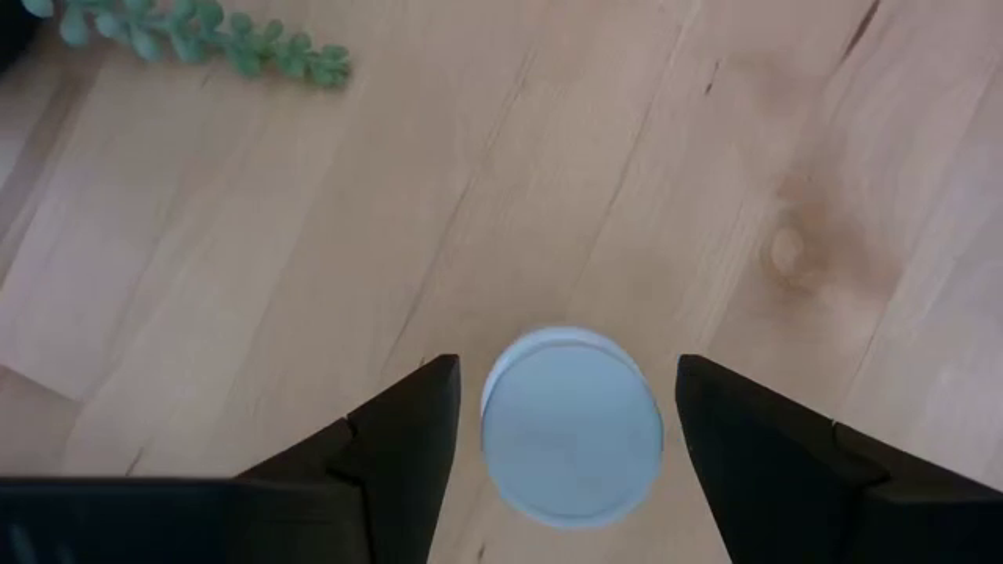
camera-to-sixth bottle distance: 9.9 cm.
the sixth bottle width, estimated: 3.6 cm.
